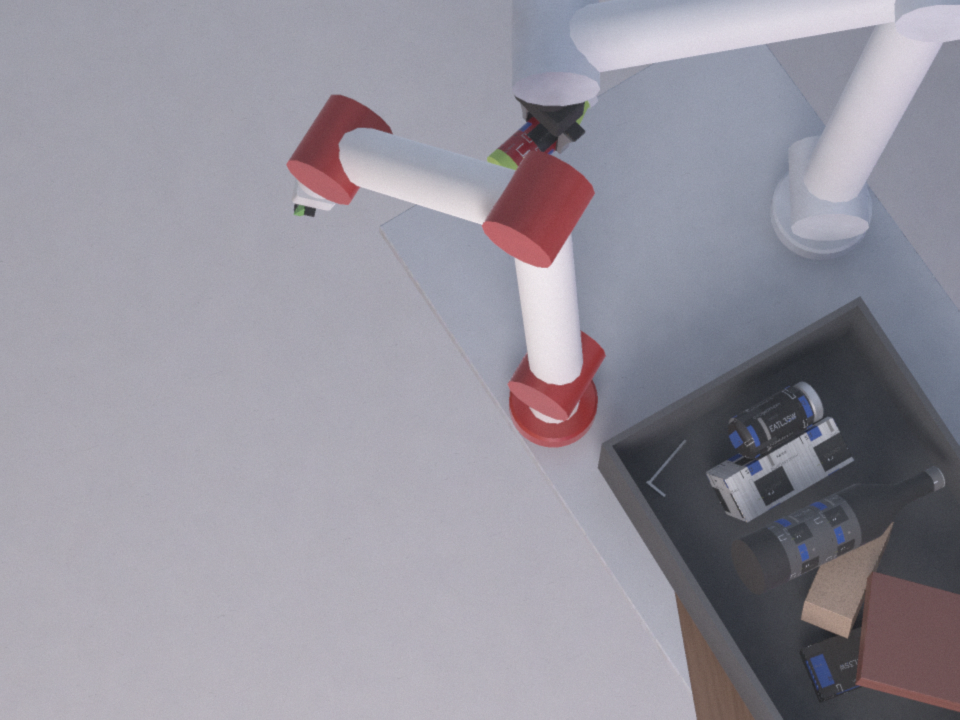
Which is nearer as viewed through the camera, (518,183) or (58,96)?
(518,183)

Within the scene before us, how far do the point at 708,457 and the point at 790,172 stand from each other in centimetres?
39.9

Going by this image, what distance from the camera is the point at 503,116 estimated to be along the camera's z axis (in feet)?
16.473

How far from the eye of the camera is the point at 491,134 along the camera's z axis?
5.011 meters

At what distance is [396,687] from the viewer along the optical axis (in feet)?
15.501

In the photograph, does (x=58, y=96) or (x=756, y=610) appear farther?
(x=58, y=96)

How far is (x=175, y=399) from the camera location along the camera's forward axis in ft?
15.964

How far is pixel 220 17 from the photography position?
5.072m

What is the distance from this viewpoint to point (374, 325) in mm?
4907

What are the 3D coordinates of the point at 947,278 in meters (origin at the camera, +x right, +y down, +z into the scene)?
(0.778, -0.136, 4.940)

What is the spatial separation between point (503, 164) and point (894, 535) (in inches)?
28.92

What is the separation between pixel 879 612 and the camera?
3.796 metres

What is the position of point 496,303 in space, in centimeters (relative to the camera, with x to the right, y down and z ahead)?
(2.2, -7.7, 404.3)

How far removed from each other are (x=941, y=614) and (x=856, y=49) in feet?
4.968

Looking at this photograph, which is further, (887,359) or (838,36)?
(838,36)

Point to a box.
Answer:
(843,587)

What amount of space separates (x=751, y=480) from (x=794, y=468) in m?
0.060

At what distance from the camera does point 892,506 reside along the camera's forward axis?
3.827m
